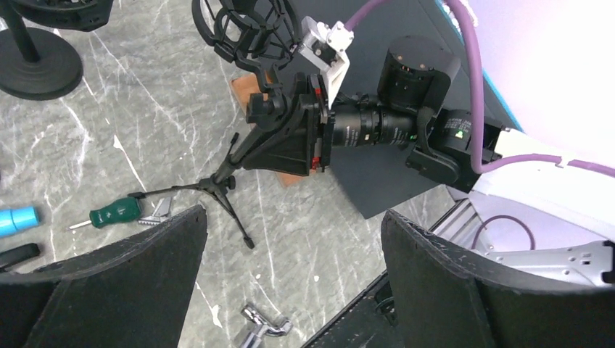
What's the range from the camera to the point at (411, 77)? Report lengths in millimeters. The depth is 295 millimeters.
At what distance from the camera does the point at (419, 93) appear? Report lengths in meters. Approximately 0.313 meters.
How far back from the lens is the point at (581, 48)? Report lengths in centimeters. About 52.8 centimeters from the camera.
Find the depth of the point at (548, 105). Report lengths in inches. 23.3 inches.
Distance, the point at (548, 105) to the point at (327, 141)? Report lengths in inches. I get 20.5 inches.
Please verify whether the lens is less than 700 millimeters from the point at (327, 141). Yes
